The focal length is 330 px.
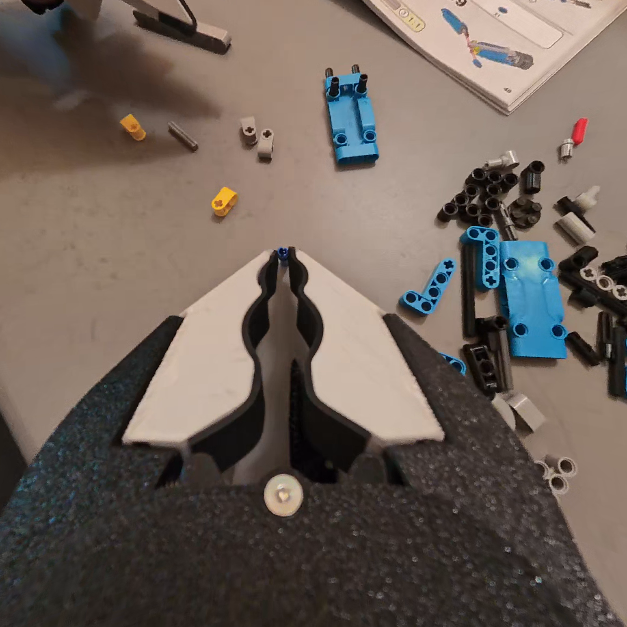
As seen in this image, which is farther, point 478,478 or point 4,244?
point 4,244

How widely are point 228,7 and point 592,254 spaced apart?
26.4cm

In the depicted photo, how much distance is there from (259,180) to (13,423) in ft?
0.572

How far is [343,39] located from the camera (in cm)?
19.8

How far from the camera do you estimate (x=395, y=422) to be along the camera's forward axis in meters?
0.070

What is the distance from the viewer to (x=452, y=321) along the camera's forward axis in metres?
0.168

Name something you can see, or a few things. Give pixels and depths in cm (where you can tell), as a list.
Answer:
- short dark axle (183, 136): 17.7 cm
- blue plate (352, 119): 18.5 cm
- yellow connector (224, 202): 16.7 cm
- blue pin (282, 252)

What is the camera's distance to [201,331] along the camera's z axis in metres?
0.088

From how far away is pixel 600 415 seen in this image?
0.530ft

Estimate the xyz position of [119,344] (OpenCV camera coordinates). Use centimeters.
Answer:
(-9.9, 1.5, 16.0)

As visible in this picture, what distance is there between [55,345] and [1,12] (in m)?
0.247

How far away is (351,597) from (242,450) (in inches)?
1.49

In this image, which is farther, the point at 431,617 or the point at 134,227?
the point at 134,227

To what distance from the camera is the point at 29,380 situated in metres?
0.155

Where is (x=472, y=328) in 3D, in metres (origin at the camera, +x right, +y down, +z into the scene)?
(0.074, 0.006, 0.163)

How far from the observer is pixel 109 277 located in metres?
0.166

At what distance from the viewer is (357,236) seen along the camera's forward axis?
0.174m
